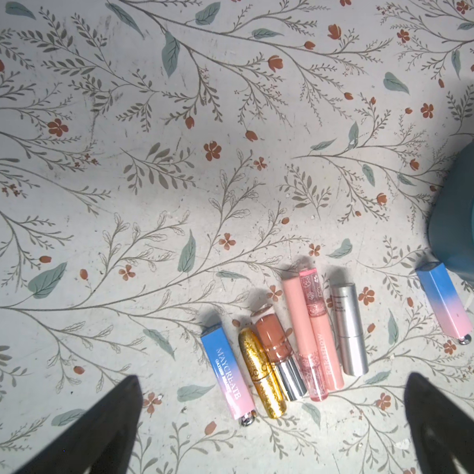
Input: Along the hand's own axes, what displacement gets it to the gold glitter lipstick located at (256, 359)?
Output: Left by 1.2 centimeters, down by 9.8 centimeters, forward by 9.3 centimeters
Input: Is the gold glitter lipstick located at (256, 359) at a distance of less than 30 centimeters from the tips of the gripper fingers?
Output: Yes
